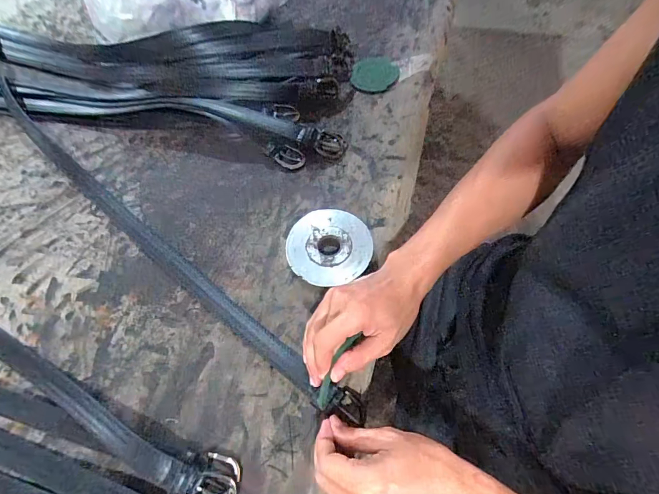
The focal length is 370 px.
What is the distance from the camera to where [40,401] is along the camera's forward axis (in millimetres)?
367

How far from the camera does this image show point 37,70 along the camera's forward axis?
2.048ft

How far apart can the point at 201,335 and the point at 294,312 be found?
0.330 ft

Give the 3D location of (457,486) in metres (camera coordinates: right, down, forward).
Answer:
(0.092, 0.173, 0.268)

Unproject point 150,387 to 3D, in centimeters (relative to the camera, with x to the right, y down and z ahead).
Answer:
(-17.9, 14.1, 37.0)

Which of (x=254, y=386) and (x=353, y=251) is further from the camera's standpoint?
(x=353, y=251)

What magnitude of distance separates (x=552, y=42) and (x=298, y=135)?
1.850 m

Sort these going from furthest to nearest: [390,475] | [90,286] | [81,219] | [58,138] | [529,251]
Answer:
[58,138]
[81,219]
[90,286]
[529,251]
[390,475]

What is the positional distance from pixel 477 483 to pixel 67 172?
0.594 metres

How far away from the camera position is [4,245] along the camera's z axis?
1.517 feet

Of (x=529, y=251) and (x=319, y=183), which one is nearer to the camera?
(x=529, y=251)

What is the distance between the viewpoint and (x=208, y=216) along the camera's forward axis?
1.524ft

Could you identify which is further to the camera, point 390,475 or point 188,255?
point 188,255

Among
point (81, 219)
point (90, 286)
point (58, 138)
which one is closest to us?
point (90, 286)

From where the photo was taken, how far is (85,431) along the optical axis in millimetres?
350

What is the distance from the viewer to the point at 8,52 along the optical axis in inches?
25.46

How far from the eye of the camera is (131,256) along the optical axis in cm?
44.4

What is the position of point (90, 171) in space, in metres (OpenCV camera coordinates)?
(-0.332, -0.104, 0.514)

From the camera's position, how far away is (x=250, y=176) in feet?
1.609

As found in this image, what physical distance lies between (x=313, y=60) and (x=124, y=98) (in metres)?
0.280

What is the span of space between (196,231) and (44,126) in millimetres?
318

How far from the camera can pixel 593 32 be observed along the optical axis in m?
1.724

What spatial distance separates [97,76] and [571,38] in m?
2.016
